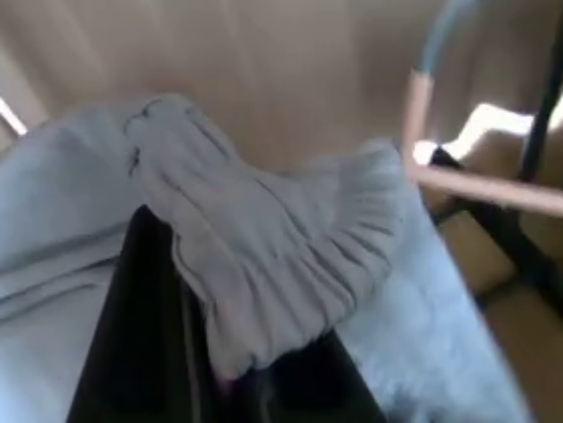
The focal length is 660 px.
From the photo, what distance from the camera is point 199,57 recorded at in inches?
30.36

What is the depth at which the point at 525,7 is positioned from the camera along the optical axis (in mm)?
1074

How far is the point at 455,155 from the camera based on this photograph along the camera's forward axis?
4.269 feet

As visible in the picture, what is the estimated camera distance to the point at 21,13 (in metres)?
0.627

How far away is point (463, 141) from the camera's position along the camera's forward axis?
4.242 feet

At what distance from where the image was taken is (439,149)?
4.199 ft

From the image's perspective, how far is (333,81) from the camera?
909mm

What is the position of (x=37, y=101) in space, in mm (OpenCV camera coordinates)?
(-251, -115, 644)

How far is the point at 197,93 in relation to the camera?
0.808 m

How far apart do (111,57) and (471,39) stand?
1.914 ft

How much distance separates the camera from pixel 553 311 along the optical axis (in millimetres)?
1143

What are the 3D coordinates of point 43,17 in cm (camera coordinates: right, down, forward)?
(-24.8, -20.4, 65.5)

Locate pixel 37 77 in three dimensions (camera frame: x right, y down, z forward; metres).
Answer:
(-0.251, -0.140, 0.644)
